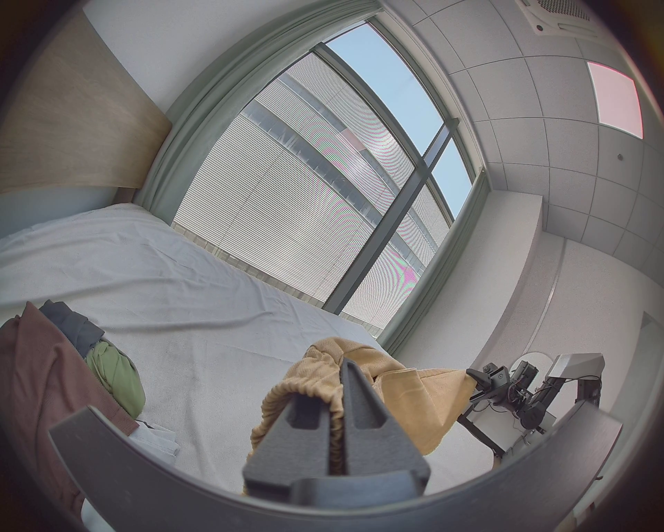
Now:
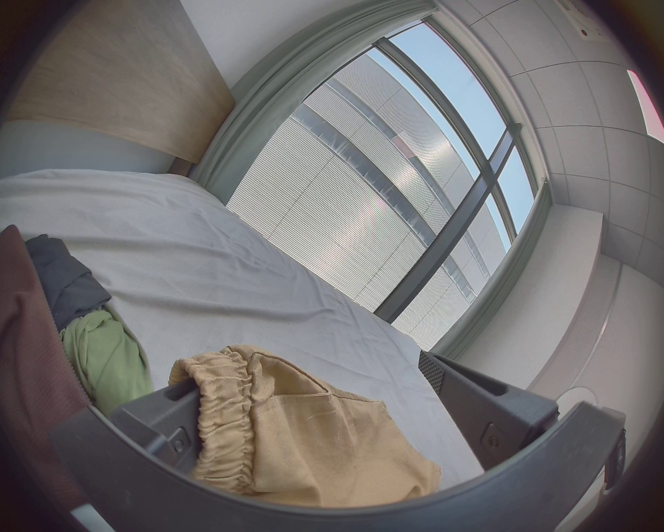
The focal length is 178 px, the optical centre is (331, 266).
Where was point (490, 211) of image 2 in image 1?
[428, 200]
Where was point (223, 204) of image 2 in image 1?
[168, 223]
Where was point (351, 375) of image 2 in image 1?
[283, 364]
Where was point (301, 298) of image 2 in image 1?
[242, 306]
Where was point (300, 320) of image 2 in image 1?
[240, 325]
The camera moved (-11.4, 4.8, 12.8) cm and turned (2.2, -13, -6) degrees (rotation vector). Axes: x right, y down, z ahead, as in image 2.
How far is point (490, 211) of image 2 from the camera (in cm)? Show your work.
Match in image 1: (428, 200)
Lens distortion: too large to triangulate
Depth by eye ≈ 126.5 cm
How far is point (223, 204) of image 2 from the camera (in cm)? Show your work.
Match in image 1: (168, 223)
Lens distortion: too large to triangulate
Depth by eye ≈ 84.2 cm
